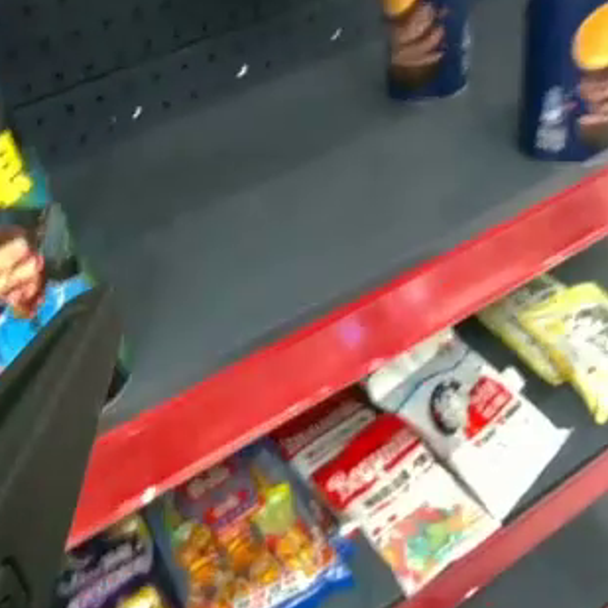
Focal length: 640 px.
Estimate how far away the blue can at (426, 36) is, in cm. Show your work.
True size ≈ 6.0 cm
Edge pixels: (388, 36), (469, 36)
Size in pixels = 469 - 388 = 81 px
Distance from the camera = focal length · true size / size in pixels = 640 · 6.0 / 81 = 47.4 cm
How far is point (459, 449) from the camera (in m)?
0.712
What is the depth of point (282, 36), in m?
0.558
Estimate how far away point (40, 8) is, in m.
0.463
